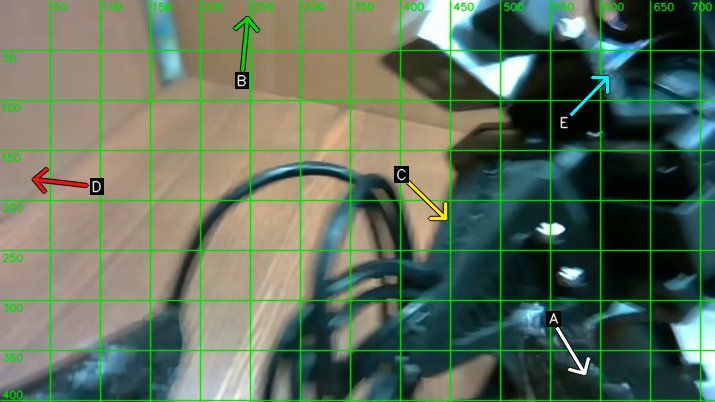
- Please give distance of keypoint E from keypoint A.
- I get 9.2 cm.
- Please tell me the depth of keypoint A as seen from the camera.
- That's 7.0 cm.
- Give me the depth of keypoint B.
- Somewhere near 71.5 cm.
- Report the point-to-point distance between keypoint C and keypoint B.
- ~72.4 cm
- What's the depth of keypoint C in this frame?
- That's 14.8 cm.
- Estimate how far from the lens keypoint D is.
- That's 52.9 cm.
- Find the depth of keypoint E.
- Maybe 11.4 cm.
